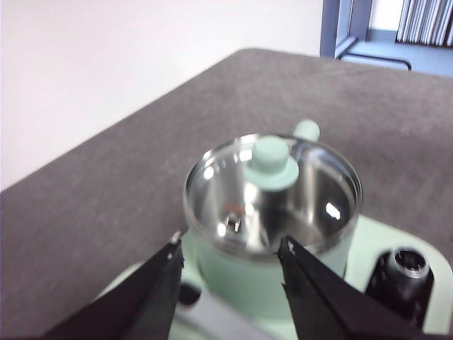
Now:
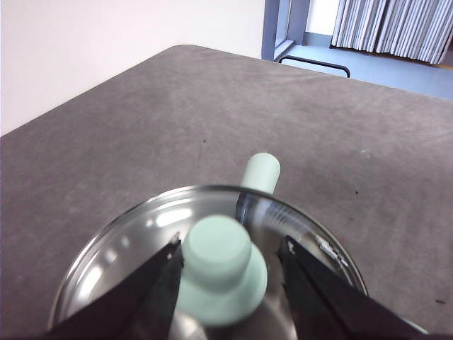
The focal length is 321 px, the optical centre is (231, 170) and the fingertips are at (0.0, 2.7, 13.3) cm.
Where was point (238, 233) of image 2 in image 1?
[282, 144]
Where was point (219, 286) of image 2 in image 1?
[269, 169]
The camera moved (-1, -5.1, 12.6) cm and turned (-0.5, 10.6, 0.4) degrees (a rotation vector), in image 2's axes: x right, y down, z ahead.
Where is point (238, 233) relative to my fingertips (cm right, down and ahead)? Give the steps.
Same point in image 1: (282, 144)
Lens distortion: small
Corrected for the turn = (282, 144) rotated by (0.5, -10.6, -0.4) degrees = (222, 141)
Shift in y = 141 - 233 = -92 px
Pixels from centre = 141 - 170 = -29 px
Depth = (focal length · move down - pixels from centre · move ahead) / shift = (321 · (-5.1) - (-29) · 12.6) / (-92) = (-1637.1 - (-365.4)) / (-92) = -1271.7 / (-92) = 13.8 cm
Right of the camera = (x - centre x) · depth / focal length = (238 - 231) · 13.8 / 321 = 0.3 cm
Down from the camera = (y - centre y) · depth / focal length = (233 - 170) · 13.8 / 321 = 2.7 cm
Offset = (right, down, depth) - fingertips = (0.3, 2.7, 13.8) - (0.0, 2.7, 13.3) = (0.3, 0.0, 0.5) cm
If I closed now, would that point be between the fingertips? maybe
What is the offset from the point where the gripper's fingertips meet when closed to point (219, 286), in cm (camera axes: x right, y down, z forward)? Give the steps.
Same point in image 1: (269, 169)
Lens distortion: small
Corrected for the turn = (269, 169) rotated by (0.5, -10.6, -0.4) degrees = (209, 166)
Shift in y = 166 - 286 = -120 px
Pixels from centre = 166 - 170 = -4 px
Depth = (focal length · move down - pixels from centre · move ahead) / shift = (321 · (-5.1) - (-4) · 12.6) / (-120) = (-1637.1 - (-50.4)) / (-120) = -1586.7 / (-120) = 13.2 cm
Right of the camera = (x - centre x) · depth / focal length = (219 - 231) · 13.2 / 321 = -0.5 cm
Down from the camera = (y - centre y) · depth / focal length = (286 - 170) · 13.2 / 321 = 4.8 cm
Offset = (right, down, depth) - fingertips = (-0.5, 4.8, 13.2) - (0.0, 2.7, 13.3) = (-0.5, 2.1, -0.1) cm
If I closed now, would that point be between the fingertips? no
